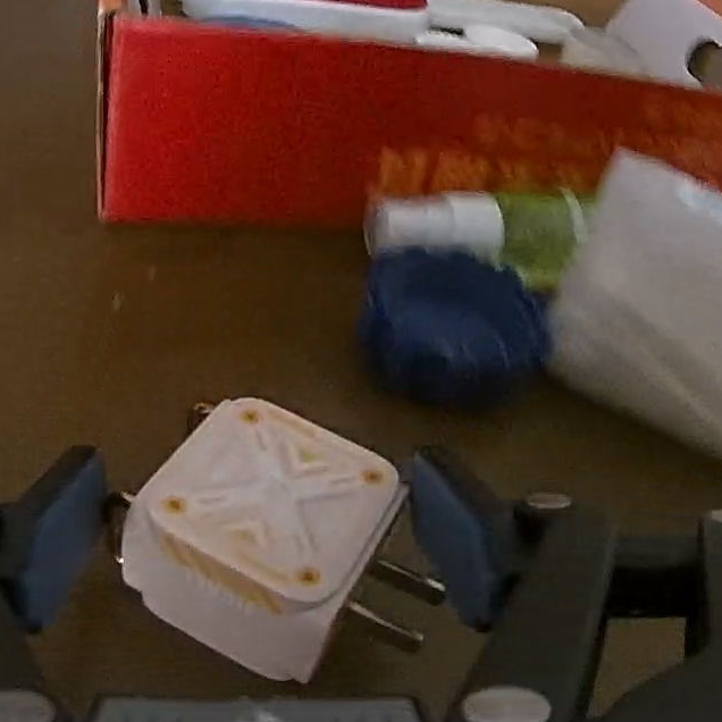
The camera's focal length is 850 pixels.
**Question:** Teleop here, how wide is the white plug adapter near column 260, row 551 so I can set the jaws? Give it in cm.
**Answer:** 4 cm

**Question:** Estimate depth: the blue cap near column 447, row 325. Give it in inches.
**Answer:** 9 in

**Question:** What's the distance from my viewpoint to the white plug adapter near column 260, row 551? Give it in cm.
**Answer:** 13 cm

